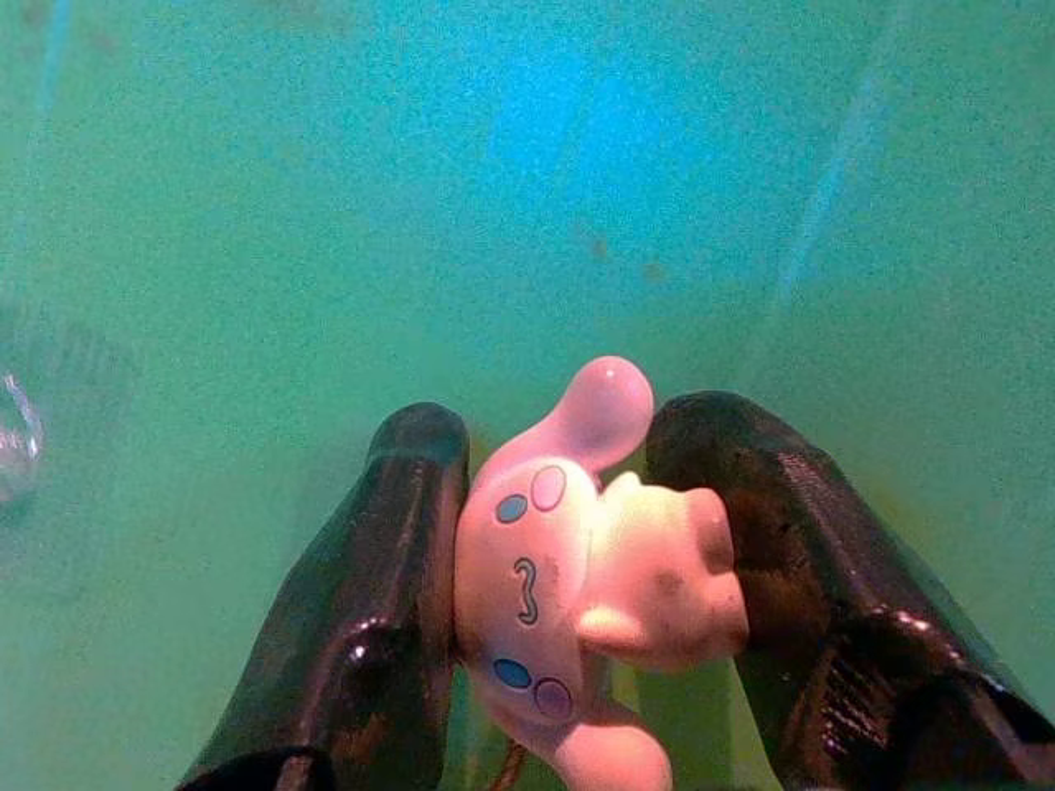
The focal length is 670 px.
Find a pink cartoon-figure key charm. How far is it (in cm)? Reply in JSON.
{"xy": [577, 575], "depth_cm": 7.6}
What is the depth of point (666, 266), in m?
0.110
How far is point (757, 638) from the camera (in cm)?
7.3
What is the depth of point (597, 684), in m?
0.080
